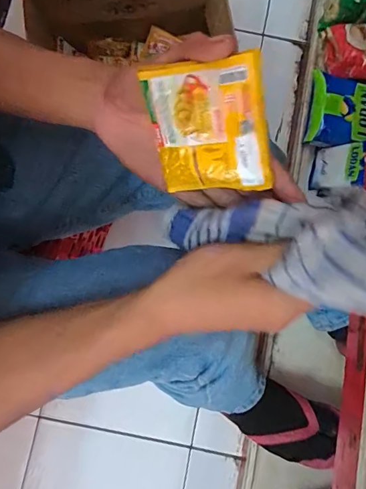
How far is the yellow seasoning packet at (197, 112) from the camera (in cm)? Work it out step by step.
Edges: (247, 50), (246, 191)
True span ≈ 9.2 cm
Apparent span = √((247 - 246)² + (191 - 50)²) = 141 px
Focal length ≈ 390 px
Distance = focal length · true span / apparent span = 390 · 9.2 / 141 = 25.4 cm
